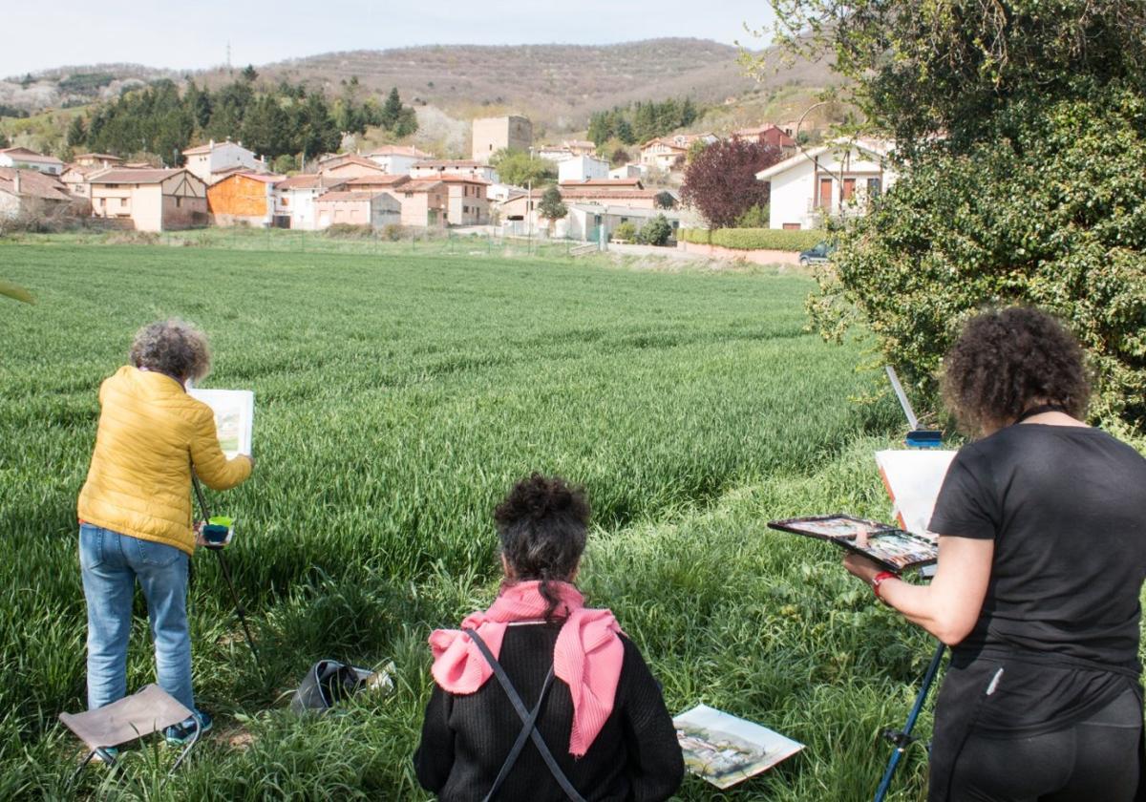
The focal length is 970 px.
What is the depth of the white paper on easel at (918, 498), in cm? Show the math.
Opposite edges: (916, 449), (917, 534)
Physical size ≈ 26.6 cm
Size in pixels = sqrt((917 - 916)^2 + (534 - 449)^2) = 85 px
Depth = focal length * physical size / size in pixels = 970 * 26.6 / 85 = 303.6 cm
